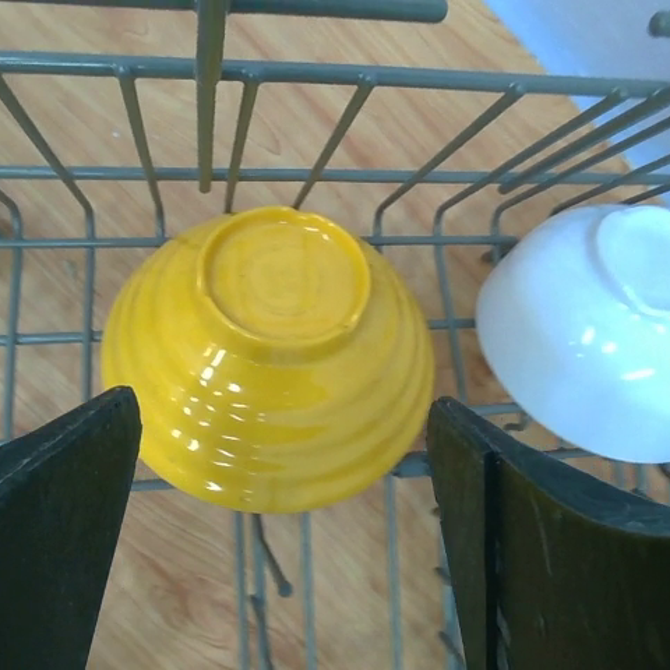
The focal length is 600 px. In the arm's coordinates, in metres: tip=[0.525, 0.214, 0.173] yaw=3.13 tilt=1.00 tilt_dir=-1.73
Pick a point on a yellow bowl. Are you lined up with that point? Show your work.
Yellow bowl: at (268, 338)
Spot straight below the gripper: (260, 402)
Offset right in the image ≈ 0.001 m
Offset up in the image ≈ 0.019 m
Image right, in the arm's axes = (cos(yaw), sin(yaw)) = (cos(3.13), sin(3.13)) = (-1.000, 0.012)
Image up, in the arm's axes = (-sin(yaw), cos(yaw)) = (-0.012, -1.000)
Move = offset right * image right + offset up * image up = 0.001 * (-1.000, 0.012) + 0.019 * (-0.012, -1.000) = (-0.001, -0.019) m
New position = tip + move = (0.525, 0.214) + (-0.001, -0.019) = (0.524, 0.195) m
Distance to move = sqrt((-0.001)^2 + (-0.019)^2) = 0.019 m
Lined up (within 0.02 m)? 0.019 < 0.02, so yes
